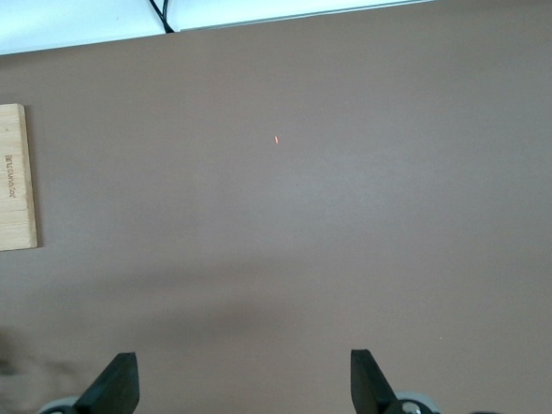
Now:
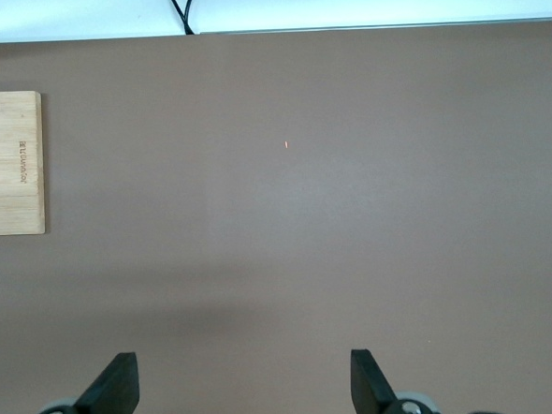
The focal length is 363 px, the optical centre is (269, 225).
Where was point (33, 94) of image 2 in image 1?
[15, 106]
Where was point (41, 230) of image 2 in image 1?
[33, 244]
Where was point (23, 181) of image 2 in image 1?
[12, 195]
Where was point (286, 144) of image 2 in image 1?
[277, 139]
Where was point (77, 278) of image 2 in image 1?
[72, 291]
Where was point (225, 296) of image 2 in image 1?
[223, 301]
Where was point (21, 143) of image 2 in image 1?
[8, 158]
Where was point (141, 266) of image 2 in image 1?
[136, 275]
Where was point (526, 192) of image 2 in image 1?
[537, 172]
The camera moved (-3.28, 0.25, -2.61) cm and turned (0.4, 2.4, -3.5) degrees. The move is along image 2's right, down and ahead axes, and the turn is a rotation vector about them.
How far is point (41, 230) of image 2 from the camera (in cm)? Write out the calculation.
Match in image 1: (33, 244)
Lens distortion: small
Corrected for the turn = (33, 244) rotated by (-0.4, -2.4, 3.5) degrees = (10, 232)
Parallax in x = 10 - 41 = -31 px
Pixels from centre = 10 - 269 = -259 px
Depth = (focal length × move right - pixels from centre × move ahead) / parallax = (363 × (-3.28) - (-259) × (-2.61)) / (-31) = (-1190.64 - 675.99) / (-31) = -1866.63 / (-31) = 60.2 cm
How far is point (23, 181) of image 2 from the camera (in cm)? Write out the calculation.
Match in image 1: (12, 195)
Lens distortion: small
Corrected for the turn = (12, 195) rotated by (-0.4, -2.4, 3.5) degrees = (-9, 180)
Parallax in x = -9 - 23 = -32 px
Pixels from centre = -9 - 269 = -278 px
Depth = (focal length × move right - pixels from centre × move ahead) / parallax = (363 × (-3.28) - (-278) × (-2.61)) / (-32) = (-1190.64 - 725.58) / (-32) = -1916.22 / (-32) = 59.9 cm
